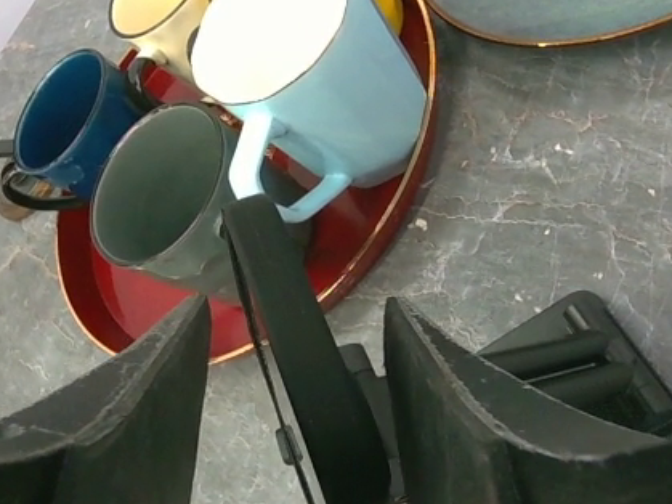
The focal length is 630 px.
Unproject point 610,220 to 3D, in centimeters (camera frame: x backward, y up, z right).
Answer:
(-27.6, 1.4, 11.8)

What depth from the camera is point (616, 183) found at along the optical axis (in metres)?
0.279

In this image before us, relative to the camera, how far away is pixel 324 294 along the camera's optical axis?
306 millimetres

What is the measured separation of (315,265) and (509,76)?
14.3 centimetres

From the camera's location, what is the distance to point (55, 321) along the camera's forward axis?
456mm

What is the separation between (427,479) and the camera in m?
0.105

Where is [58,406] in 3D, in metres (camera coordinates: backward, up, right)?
(-0.085, -0.021, -0.038)

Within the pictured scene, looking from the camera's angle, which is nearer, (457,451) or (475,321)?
(457,451)

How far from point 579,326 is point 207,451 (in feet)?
0.676

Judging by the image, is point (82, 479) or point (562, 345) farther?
point (562, 345)

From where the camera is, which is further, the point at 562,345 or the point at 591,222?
the point at 591,222

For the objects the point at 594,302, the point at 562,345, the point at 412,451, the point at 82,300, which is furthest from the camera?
the point at 82,300

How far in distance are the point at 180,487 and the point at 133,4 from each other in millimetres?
360

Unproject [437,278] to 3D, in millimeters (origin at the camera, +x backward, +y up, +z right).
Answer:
(-309, -13, 49)

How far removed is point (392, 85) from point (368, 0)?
39 mm

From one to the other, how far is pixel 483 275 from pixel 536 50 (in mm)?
123

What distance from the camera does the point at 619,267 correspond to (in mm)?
267

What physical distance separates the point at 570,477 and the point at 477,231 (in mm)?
263

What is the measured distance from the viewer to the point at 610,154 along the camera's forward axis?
0.285 m

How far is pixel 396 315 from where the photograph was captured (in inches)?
5.32

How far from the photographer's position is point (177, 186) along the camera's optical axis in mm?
356

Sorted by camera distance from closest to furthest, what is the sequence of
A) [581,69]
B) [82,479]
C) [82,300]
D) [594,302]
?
1. [82,479]
2. [594,302]
3. [581,69]
4. [82,300]

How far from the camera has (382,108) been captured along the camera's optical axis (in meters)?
0.278
